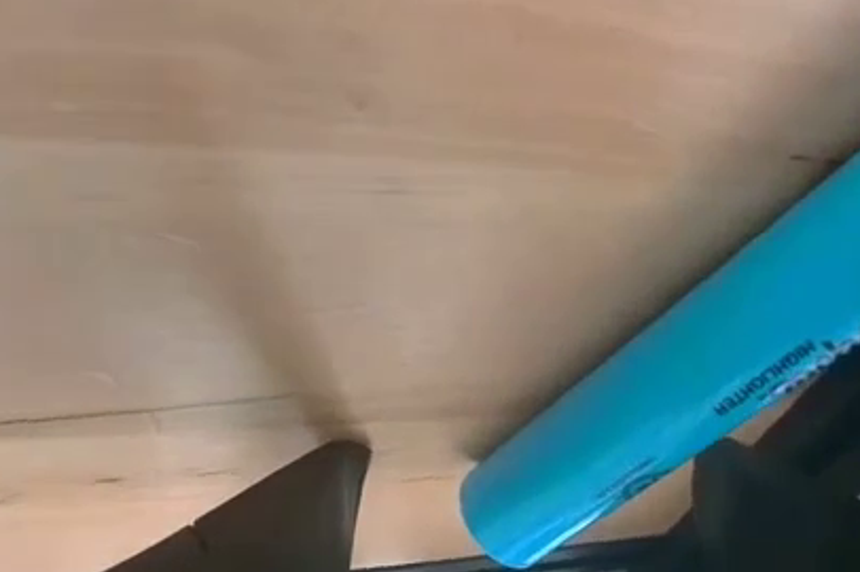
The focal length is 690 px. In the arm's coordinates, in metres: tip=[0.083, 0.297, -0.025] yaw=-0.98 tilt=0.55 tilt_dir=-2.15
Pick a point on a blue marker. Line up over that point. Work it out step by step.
Blue marker: at (808, 323)
Spot straight below the gripper: (528, 465)
Gap right in the image ≈ 0.031 m
Gap up in the image ≈ 0.033 m
Image right, in the arm's axes = (cos(yaw), sin(yaw)) = (cos(-0.98), sin(-0.98)) = (0.557, -0.830)
Image up, in the arm's axes = (-sin(yaw), cos(yaw)) = (0.830, 0.557)
Move = gap right · image right + gap up · image up = 0.031 · (0.557, -0.830) + 0.033 · (0.830, 0.557) = (0.045, -0.007) m
New position = tip + move = (0.083, 0.297) + (0.045, -0.007) = (0.128, 0.290) m
Length of the move = √(0.045² + (-0.007)²) = 0.046 m
Lined up before the move (within 0.02 m)? 0.046 ≥ 0.02, so no
